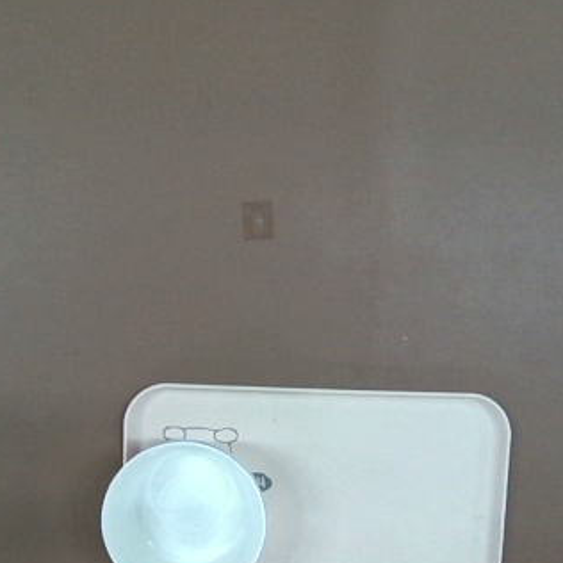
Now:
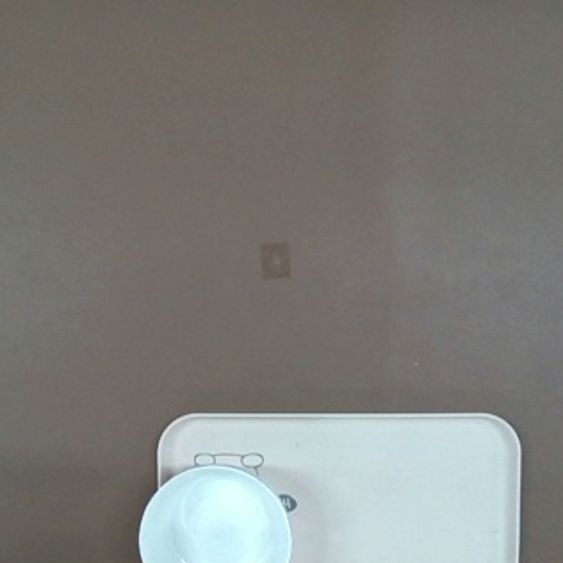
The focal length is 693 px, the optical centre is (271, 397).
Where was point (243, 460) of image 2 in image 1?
[215, 435]
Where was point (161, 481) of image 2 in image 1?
[126, 456]
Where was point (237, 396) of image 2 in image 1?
[212, 366]
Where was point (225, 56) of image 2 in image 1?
out of view
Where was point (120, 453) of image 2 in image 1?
[83, 424]
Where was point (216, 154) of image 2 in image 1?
[196, 99]
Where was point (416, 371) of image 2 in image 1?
[404, 346]
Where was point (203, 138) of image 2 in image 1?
[183, 81]
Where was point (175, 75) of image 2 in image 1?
[153, 9]
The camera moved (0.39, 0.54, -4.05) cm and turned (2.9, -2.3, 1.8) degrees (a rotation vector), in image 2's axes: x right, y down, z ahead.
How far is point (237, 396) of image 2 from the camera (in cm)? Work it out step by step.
In image 1: (212, 366)
Lens distortion: small
Corrected for the turn = (212, 366) rotated by (-2.9, 2.3, -1.8) degrees = (240, 403)
Shift in y = 403 - 396 = 7 px, too small to triangulate
Estimated depth ≈ 59.1 cm
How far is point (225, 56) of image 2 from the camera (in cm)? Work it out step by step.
In image 1: out of view, so can't triangulate
Estimated depth ≈ 57.6 cm
